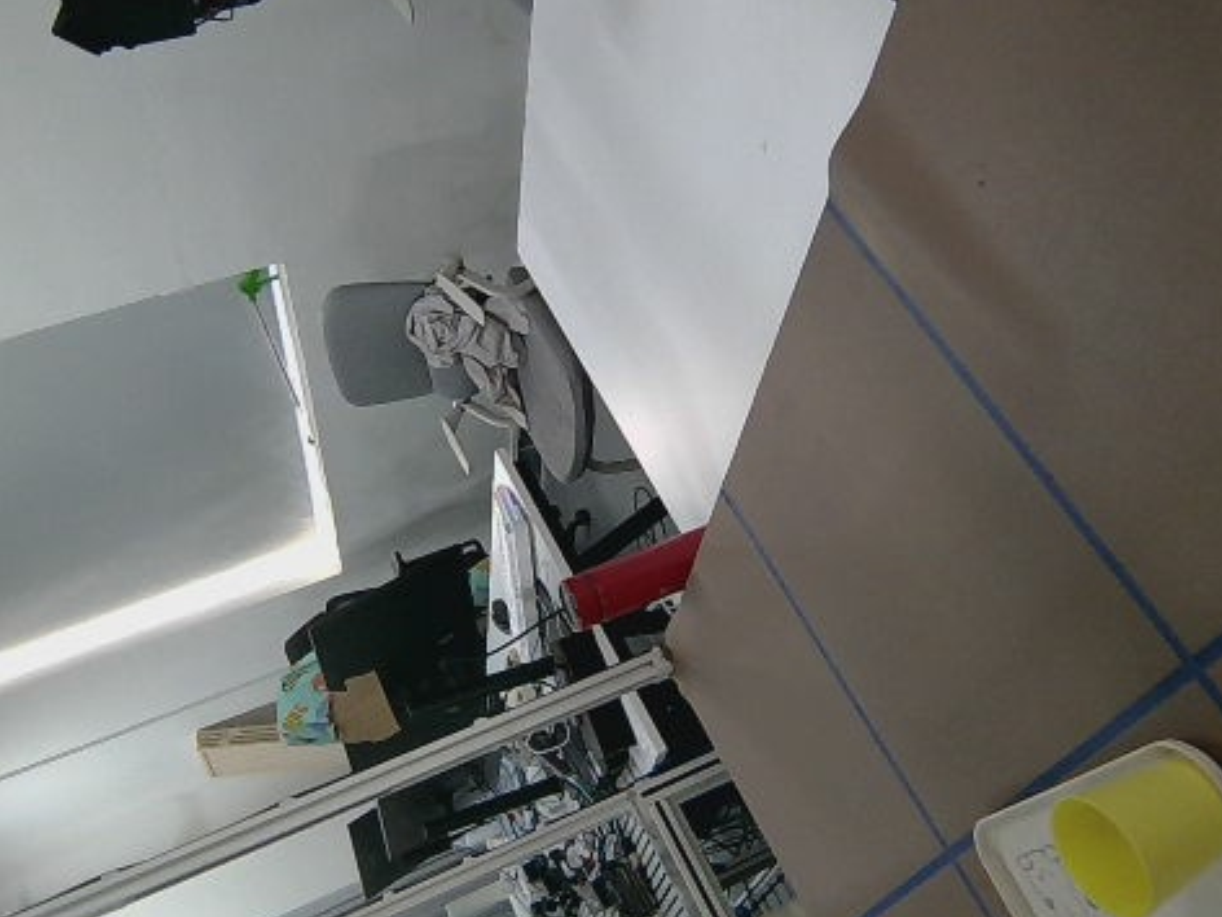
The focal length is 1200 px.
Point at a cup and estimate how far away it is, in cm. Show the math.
Position in the image: (1143, 832)
Opposite edges: (1076, 879), (1208, 780)
Apparent size = sqrt((1208 - 1076)^2 + (879 - 780)^2) = 165 px
Actual size: about 9.7 cm
Distance = focal length * actual size / apparent size = 1200 * 9.7 / 165 = 70.5 cm
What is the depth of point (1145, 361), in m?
0.653
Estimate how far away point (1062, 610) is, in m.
0.787
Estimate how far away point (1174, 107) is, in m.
0.582
